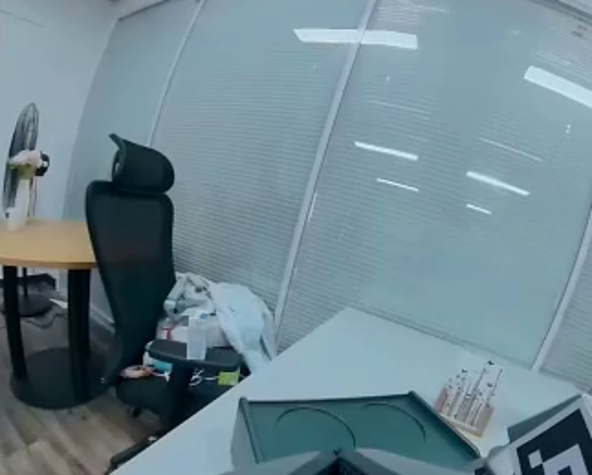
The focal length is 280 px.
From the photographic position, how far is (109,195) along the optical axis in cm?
77.9

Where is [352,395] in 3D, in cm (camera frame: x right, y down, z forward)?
(9.5, 27.6, 42.5)

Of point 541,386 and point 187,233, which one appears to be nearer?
point 541,386

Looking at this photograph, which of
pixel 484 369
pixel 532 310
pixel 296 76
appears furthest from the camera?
pixel 296 76

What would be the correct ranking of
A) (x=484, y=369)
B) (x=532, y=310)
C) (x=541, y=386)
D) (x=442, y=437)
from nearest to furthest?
(x=442, y=437), (x=484, y=369), (x=541, y=386), (x=532, y=310)

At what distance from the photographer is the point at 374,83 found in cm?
114.1

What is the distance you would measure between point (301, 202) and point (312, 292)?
1.291 feet

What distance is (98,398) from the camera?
3.830ft

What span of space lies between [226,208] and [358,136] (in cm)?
70.0

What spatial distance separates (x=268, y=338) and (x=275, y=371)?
0.631 metres

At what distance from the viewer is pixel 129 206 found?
34.86 inches

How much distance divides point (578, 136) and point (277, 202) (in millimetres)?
1301

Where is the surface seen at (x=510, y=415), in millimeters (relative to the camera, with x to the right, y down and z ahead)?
(481, 381, 418)

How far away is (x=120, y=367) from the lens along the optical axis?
2.461 ft

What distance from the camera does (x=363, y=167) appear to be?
3.707ft

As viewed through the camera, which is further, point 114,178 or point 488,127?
point 488,127

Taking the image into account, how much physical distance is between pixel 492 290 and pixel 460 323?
17.9 cm

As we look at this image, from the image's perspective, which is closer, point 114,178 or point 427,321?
point 114,178

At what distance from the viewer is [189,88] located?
1.593m

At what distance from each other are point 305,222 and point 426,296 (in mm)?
592

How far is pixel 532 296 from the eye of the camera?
80.6cm

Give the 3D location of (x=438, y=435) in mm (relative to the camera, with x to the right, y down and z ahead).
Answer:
(170, 235, 247)

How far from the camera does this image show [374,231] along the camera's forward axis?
1.089 metres
